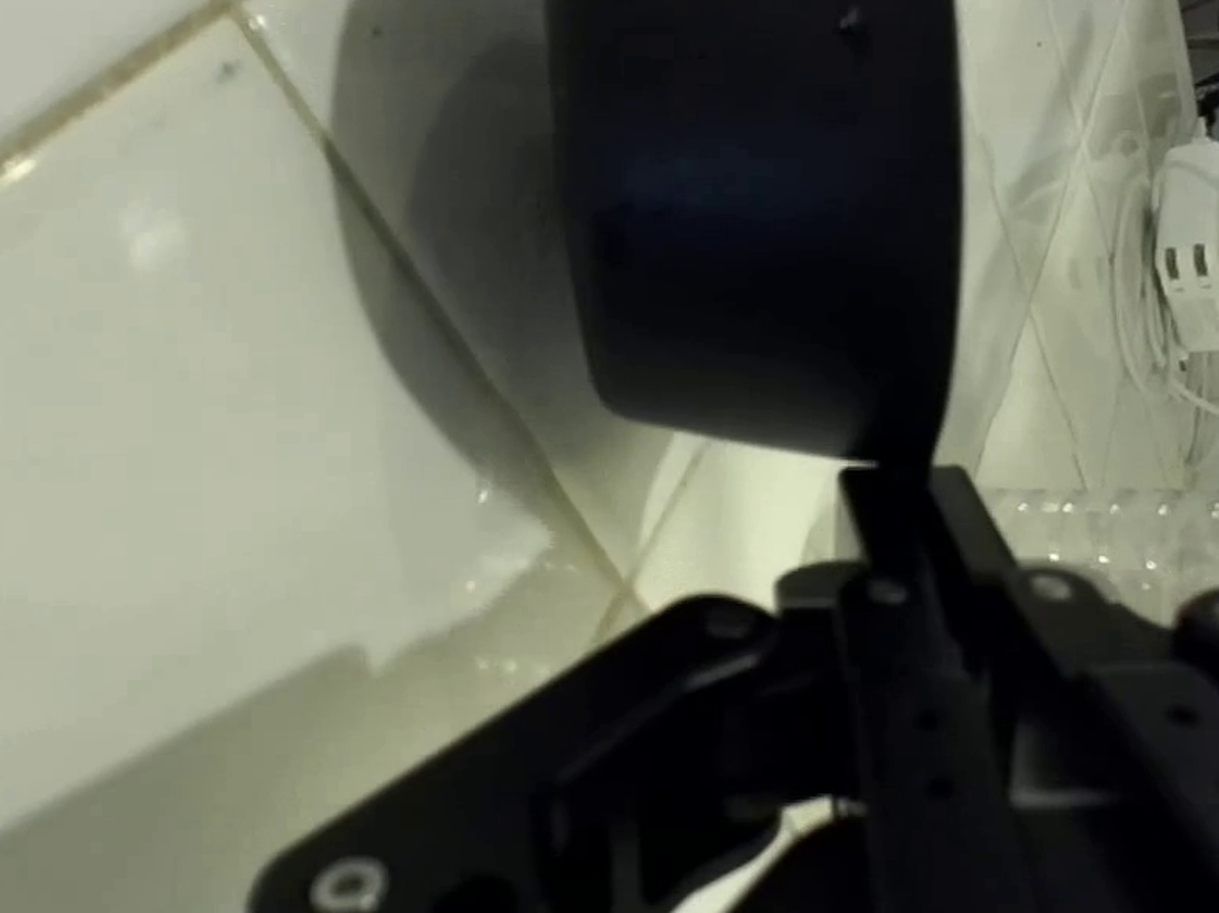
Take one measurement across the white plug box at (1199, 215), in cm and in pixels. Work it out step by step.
Physical size ≈ 11.3 cm
Edges: (1196, 351), (1202, 139)
Apparent size = √((1202 - 1196)² + (351 - 139)²) = 212 px
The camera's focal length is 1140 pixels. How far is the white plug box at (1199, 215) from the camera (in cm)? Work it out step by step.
Depth = focal length · physical size / apparent size = 1140 · 11.3 / 212 = 60.8 cm
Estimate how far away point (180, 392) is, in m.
0.136
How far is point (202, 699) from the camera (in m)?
0.137
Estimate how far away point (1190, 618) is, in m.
0.122
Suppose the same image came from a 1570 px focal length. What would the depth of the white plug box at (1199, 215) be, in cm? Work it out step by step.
Depth = focal length · physical size / apparent size = 1570 · 11.3 / 212 = 83.7 cm
